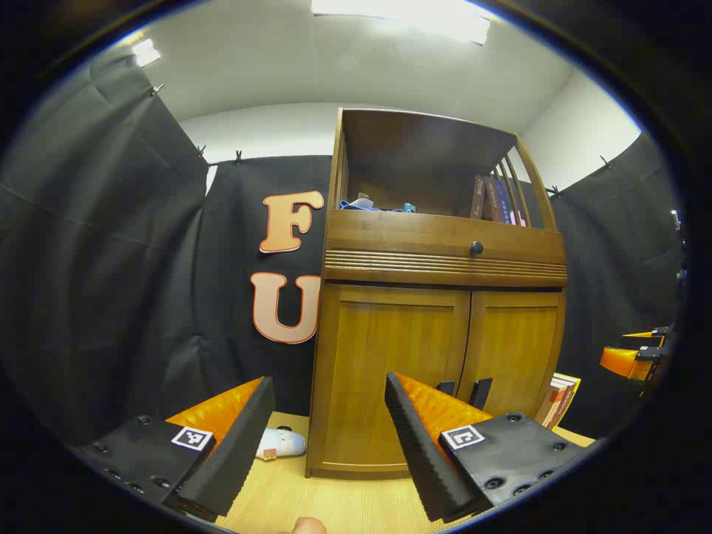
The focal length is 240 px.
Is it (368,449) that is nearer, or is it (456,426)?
(456,426)

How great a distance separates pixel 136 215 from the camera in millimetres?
519

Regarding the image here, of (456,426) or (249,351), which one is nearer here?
(456,426)

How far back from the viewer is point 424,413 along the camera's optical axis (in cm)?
9.5

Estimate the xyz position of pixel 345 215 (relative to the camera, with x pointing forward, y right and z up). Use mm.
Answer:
(436, -19, 110)

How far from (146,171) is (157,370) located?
0.837 meters

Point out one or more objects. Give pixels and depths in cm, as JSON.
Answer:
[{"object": "brown wooden shoe cabinet", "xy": [443, 259], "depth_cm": 40.8}, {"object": "black knob", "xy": [477, 248], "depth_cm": 39.8}]

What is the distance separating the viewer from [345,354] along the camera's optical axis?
1.304 feet

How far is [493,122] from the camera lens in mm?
1561

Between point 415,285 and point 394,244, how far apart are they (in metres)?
0.090

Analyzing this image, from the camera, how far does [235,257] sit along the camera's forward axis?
0.943 metres

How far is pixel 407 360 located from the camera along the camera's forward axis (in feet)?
1.303

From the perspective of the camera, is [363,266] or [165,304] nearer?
[363,266]

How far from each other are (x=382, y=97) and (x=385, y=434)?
8.651ft

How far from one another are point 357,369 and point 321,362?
68 mm

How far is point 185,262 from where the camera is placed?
0.795 metres

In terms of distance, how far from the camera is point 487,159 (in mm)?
689

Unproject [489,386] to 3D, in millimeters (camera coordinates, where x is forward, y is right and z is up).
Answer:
(345, 265, -251)
